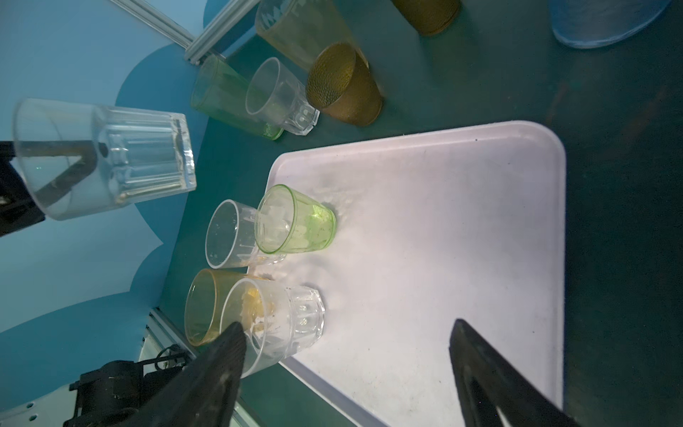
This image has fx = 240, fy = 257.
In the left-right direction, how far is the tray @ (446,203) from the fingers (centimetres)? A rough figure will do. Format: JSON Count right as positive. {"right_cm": 10}
